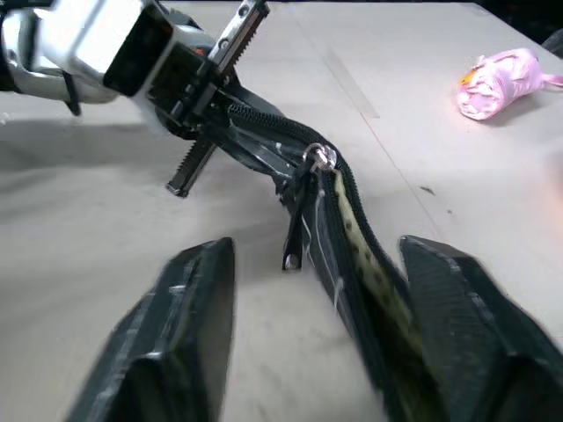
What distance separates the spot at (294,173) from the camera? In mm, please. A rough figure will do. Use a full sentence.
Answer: The depth of the spot at (294,173) is 149 millimeters.
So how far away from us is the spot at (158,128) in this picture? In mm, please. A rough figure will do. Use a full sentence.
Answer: Judging by eye, the spot at (158,128) is 199 millimeters from the camera.
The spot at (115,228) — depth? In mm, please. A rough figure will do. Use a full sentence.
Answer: The z-distance from the camera to the spot at (115,228) is 259 millimeters.
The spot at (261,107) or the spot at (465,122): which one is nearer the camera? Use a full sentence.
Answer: Comparing the spot at (261,107) and the spot at (465,122), the smaller distance from the camera belongs to the spot at (261,107).
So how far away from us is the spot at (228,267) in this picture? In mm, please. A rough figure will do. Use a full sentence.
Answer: From the viewpoint of this photo, the spot at (228,267) is 88 millimeters away.
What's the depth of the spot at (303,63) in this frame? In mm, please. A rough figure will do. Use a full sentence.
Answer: The distance from the camera to the spot at (303,63) is 446 millimeters.
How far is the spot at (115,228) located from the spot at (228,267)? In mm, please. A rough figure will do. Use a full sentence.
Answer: A string stretched from the spot at (115,228) to the spot at (228,267) would measure 203 millimeters.
